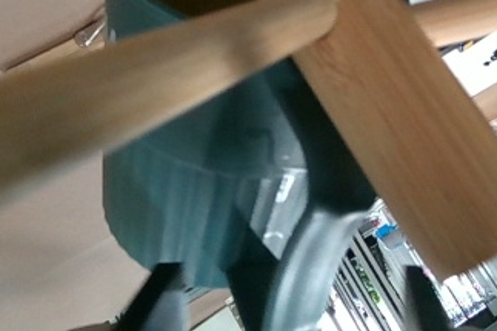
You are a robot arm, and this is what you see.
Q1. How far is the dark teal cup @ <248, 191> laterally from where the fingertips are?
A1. I'd say 10 mm to the left.

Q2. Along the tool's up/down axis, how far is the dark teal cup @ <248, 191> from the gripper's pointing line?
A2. That's 38 mm up, gripper frame.

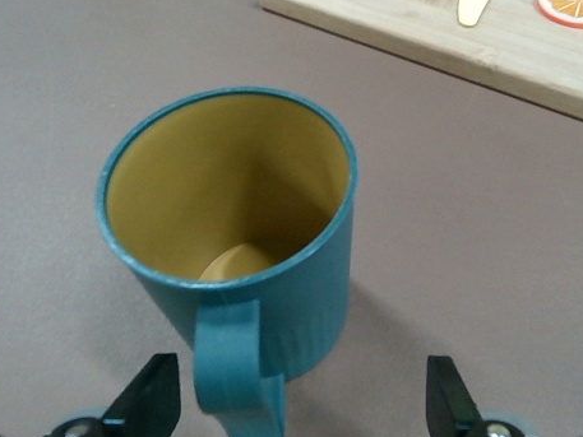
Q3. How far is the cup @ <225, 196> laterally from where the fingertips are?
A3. I'd say 39 mm to the left.

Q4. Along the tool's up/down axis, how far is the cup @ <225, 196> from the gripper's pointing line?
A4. That's 59 mm up, gripper frame.

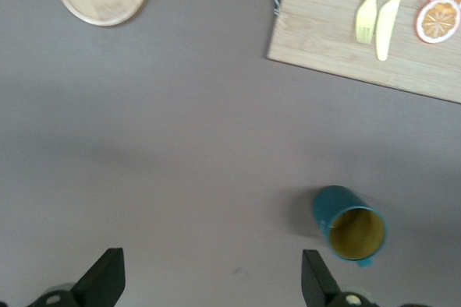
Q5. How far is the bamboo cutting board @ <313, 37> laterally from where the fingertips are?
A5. I'd say 127 mm to the right.

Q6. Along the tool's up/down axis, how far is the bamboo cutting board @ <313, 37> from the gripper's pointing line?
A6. That's 203 mm up, gripper frame.

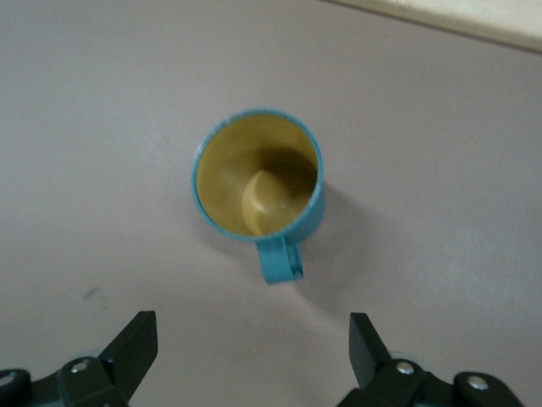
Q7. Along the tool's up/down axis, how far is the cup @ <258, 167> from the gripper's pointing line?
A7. That's 86 mm up, gripper frame.

